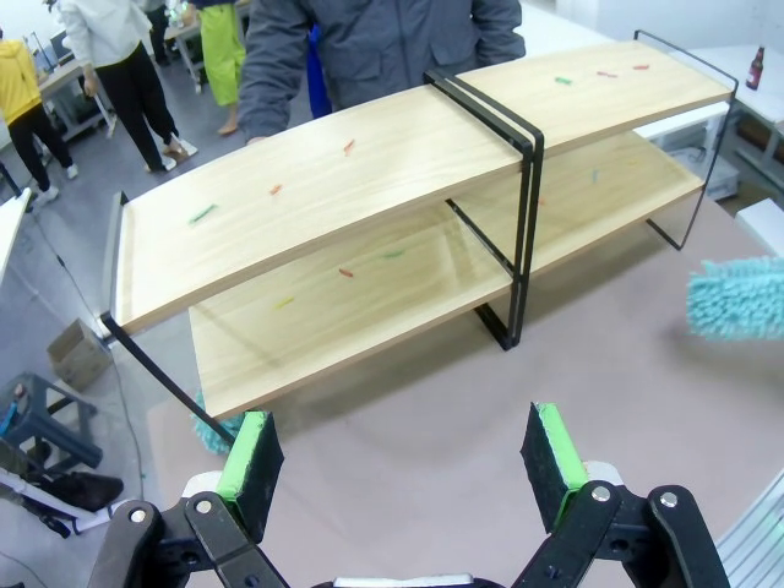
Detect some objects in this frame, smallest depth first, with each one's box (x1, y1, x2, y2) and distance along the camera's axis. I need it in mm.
- blue microfiber duster: [688, 257, 784, 341]; 452 mm
- blue plastic stool: [0, 372, 103, 473]; 993 mm
- cardboard box: [47, 320, 111, 392]; 1385 mm

